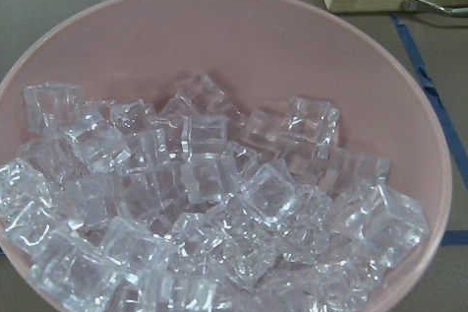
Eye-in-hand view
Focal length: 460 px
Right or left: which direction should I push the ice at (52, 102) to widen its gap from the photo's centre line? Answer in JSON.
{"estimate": "left"}

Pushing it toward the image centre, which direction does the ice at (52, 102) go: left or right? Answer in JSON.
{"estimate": "right"}

